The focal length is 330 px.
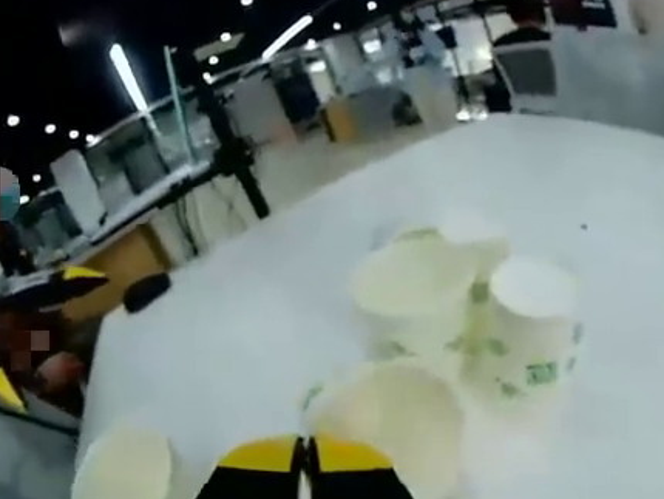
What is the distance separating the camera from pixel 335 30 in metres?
4.707

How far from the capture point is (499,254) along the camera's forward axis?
171mm

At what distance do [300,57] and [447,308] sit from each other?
5997 millimetres

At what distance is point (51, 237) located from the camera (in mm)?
4346

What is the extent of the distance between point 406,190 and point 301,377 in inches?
14.69

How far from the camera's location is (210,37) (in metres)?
4.159

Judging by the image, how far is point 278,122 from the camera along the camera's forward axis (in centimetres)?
575.2

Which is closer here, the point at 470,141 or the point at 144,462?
the point at 144,462

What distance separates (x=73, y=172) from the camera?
4.652 meters

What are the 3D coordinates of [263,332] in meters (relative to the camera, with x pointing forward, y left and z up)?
(0.314, 0.068, -0.083)

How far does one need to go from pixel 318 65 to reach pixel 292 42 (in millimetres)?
651

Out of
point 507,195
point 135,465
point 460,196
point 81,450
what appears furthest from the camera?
point 460,196

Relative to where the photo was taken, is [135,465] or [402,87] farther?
[402,87]

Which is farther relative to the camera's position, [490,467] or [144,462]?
[490,467]

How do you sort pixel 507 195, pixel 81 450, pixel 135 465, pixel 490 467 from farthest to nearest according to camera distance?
pixel 507 195 → pixel 81 450 → pixel 490 467 → pixel 135 465

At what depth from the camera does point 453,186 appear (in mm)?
488

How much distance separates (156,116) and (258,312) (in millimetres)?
6373

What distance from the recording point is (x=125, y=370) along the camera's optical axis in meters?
0.332

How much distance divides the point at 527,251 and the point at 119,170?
6724 millimetres

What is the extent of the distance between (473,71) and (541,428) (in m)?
5.622

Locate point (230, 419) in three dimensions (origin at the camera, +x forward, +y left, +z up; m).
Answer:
(0.225, 0.079, -0.133)

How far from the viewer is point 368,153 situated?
433.3 cm

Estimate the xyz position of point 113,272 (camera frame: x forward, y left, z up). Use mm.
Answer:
(1576, 1245, -100)
